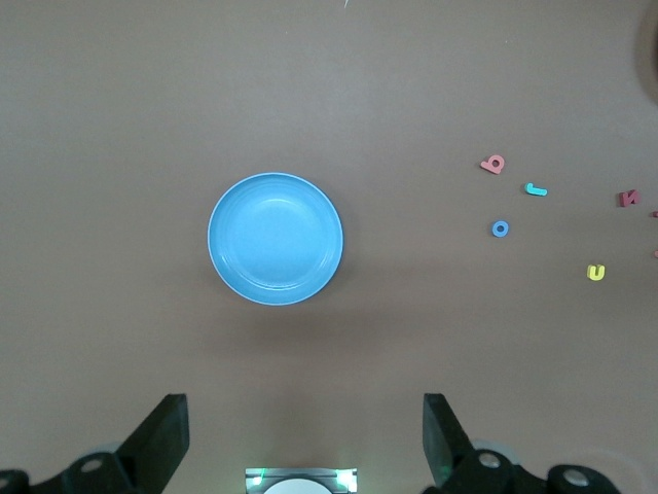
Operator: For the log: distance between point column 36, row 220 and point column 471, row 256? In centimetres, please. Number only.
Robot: 66.5
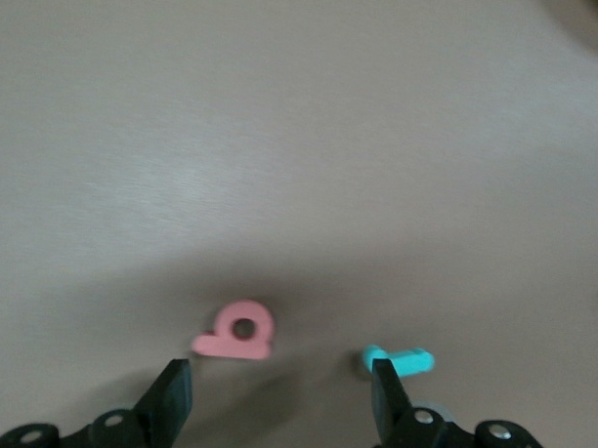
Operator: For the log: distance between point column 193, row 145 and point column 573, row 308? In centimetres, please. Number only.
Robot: 22.3
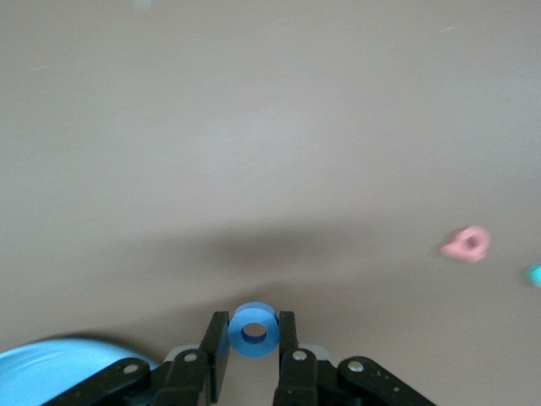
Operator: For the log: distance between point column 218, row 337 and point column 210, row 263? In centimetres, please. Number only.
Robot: 11.6
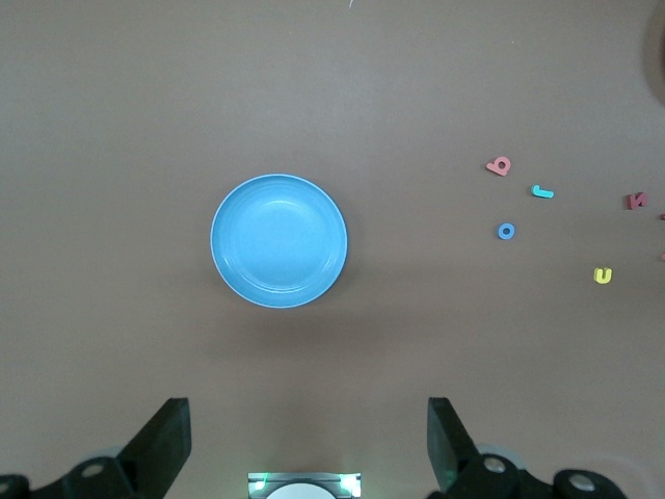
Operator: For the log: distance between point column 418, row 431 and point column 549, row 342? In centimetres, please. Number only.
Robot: 26.3
